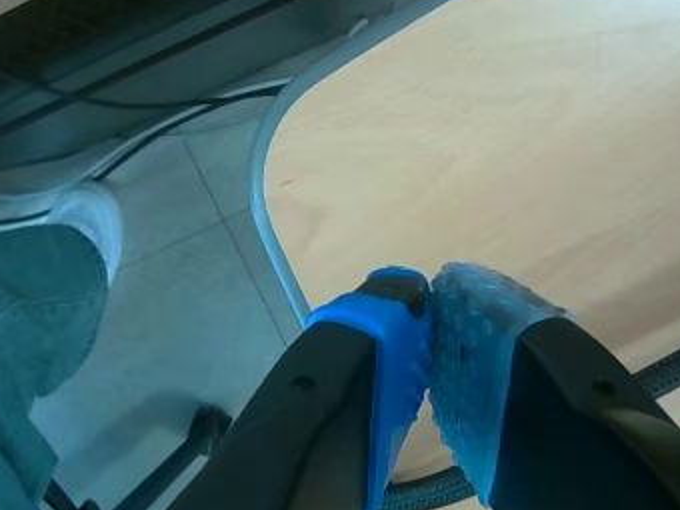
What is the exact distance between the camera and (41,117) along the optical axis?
586mm

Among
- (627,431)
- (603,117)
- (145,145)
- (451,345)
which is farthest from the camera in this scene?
(145,145)

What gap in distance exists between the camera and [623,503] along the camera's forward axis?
7.8 cm

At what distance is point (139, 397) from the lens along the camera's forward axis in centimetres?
113.8

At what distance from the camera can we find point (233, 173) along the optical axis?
1083 mm

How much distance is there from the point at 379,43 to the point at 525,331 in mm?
233

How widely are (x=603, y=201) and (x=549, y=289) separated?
43 mm

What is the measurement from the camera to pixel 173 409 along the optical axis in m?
1.142

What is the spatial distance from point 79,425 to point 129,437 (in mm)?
75

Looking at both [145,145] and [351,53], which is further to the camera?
[145,145]

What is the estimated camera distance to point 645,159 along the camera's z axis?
319 mm

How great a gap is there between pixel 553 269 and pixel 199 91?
0.523 metres

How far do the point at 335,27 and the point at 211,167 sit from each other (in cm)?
37.8

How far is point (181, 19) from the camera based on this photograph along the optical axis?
1.618 feet

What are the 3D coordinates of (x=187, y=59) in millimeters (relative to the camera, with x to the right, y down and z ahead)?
(-115, -148, 601)

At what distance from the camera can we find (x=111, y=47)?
493 millimetres

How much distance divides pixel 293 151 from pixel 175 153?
790 mm

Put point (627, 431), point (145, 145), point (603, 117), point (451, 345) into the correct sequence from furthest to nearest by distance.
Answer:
point (145, 145) > point (603, 117) > point (451, 345) > point (627, 431)

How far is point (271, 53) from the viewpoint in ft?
2.449

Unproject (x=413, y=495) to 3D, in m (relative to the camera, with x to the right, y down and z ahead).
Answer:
(0.031, 0.101, 0.328)

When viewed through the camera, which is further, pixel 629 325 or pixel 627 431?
pixel 629 325

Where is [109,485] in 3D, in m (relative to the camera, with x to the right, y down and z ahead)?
(-0.343, 0.343, 1.167)

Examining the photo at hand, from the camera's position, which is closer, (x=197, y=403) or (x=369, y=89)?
(x=369, y=89)
